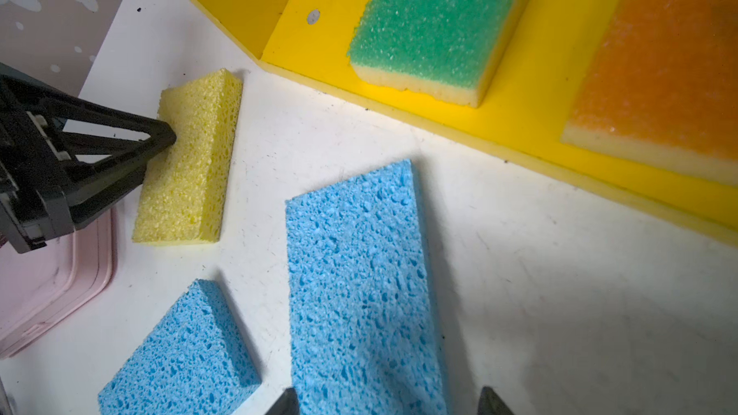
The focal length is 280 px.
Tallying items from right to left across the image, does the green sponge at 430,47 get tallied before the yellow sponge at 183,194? yes
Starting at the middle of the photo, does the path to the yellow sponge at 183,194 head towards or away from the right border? away from
